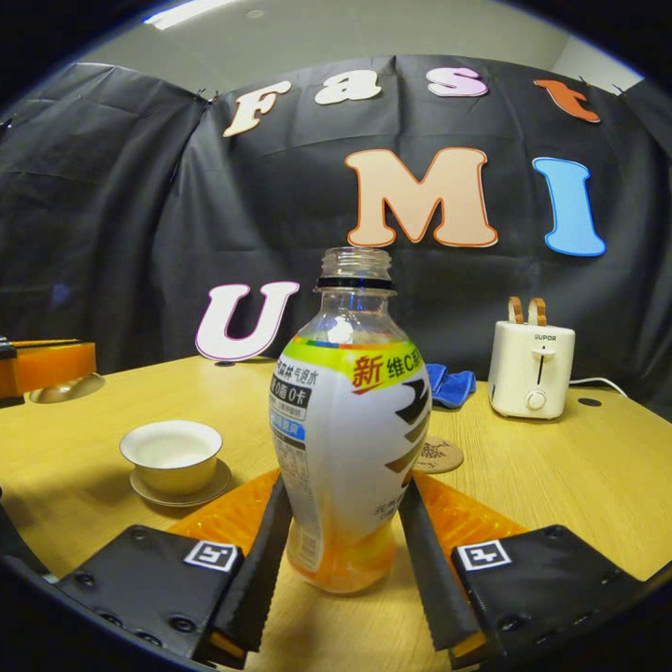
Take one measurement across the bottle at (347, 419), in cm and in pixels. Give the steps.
Physical size ≈ 5.9 cm
Edges: (271, 423), (428, 416)
Apparent size = √((428 - 271)² + (423 - 416)²) = 157 px
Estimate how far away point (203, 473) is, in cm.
21.4
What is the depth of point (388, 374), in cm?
9.8
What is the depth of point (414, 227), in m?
0.721
